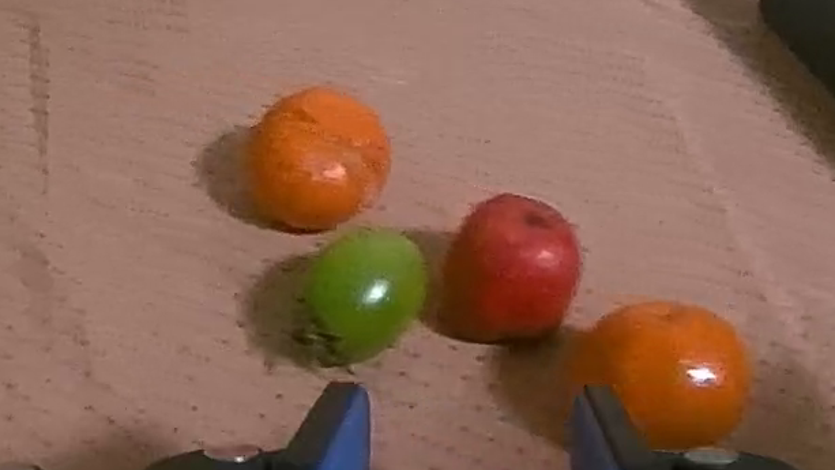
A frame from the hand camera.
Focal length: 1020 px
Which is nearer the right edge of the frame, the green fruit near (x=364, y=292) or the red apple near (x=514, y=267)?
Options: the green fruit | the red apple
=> the red apple
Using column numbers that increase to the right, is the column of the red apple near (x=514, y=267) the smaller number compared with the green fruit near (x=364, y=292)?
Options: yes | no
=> no
